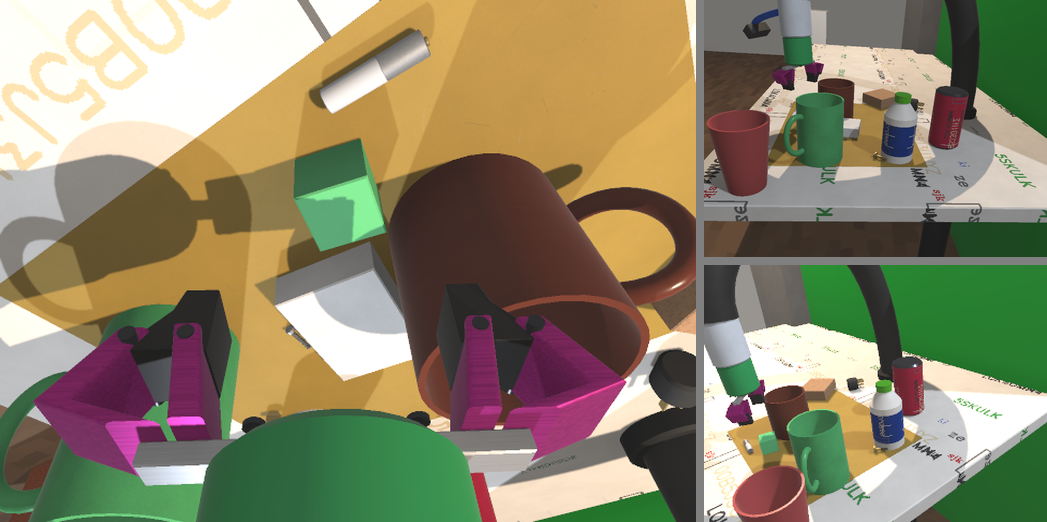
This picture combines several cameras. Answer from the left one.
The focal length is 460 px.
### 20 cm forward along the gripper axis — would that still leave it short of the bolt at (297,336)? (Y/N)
N.

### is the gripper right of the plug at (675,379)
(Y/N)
N.

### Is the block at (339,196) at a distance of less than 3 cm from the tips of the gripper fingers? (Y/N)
N.

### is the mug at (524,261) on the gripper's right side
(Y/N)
Y.

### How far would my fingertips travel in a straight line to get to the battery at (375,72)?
Something like 9 cm.

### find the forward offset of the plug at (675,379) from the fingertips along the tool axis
About 8 cm.

